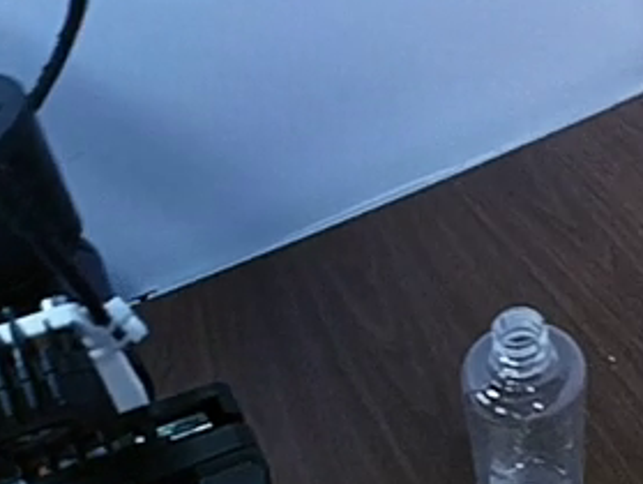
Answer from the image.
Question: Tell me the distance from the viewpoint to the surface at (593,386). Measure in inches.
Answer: 21.3

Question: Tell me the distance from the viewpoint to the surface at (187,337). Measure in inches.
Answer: 27.0

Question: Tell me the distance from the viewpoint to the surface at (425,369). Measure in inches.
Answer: 23.4

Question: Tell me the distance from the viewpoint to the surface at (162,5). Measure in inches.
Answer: 24.9

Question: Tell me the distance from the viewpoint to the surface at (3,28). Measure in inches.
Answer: 23.4

